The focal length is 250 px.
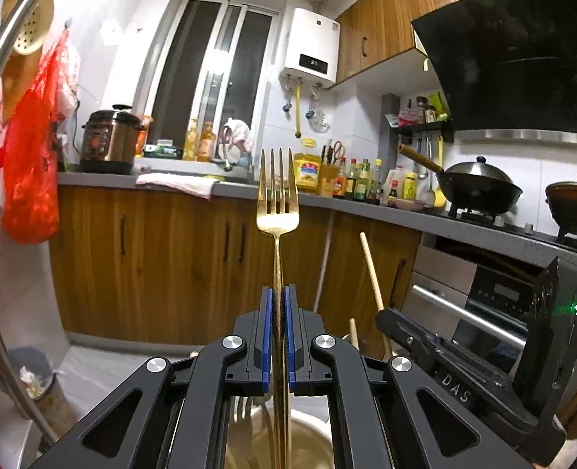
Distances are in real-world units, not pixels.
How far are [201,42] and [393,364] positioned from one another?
6.313ft

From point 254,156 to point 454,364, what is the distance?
1.505 metres

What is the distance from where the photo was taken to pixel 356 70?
1154mm

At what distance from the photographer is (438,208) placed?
107.7 centimetres

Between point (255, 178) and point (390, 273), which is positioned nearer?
point (390, 273)

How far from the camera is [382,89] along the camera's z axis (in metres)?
1.278

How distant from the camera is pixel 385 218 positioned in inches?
28.24

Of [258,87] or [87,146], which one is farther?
[258,87]

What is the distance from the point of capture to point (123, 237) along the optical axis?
0.760 meters

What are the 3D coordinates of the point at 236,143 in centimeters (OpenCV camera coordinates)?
(-26.4, -46.5, 118.4)

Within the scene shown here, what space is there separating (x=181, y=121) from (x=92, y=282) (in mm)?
1097

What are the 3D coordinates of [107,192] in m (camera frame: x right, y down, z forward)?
(-0.649, -0.150, 0.702)

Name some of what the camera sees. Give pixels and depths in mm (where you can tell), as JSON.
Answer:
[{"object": "oven", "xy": [479, 301], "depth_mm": 420}, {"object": "gold fork", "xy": [278, 197], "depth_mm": 175}, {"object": "wooden-front kitchen counter", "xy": [359, 205], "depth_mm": 840}, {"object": "pale utensil holder", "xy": [311, 445]}, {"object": "wok", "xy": [475, 187], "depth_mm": 608}, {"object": "rice cooker", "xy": [109, 139], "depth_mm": 732}]

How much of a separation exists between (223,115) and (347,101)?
2.672ft

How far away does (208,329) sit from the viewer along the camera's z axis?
0.965 m

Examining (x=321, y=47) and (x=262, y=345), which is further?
(x=321, y=47)

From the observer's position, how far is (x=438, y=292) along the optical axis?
536mm

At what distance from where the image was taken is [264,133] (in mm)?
1429
